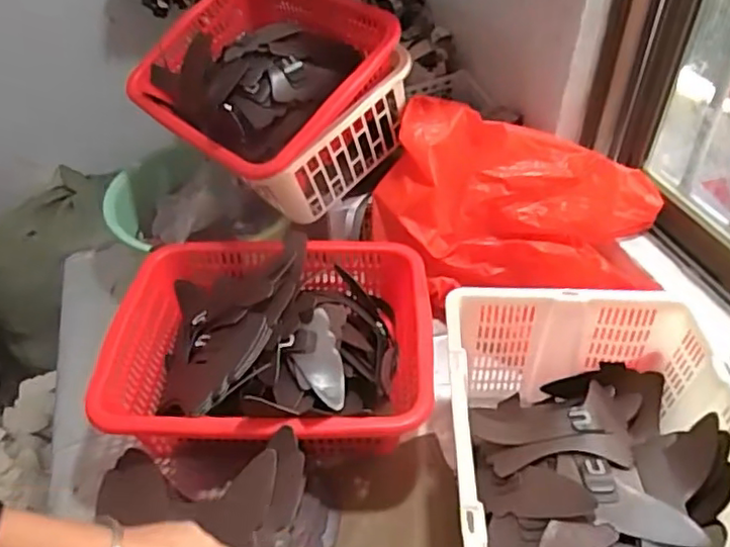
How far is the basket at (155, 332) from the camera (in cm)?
80.9
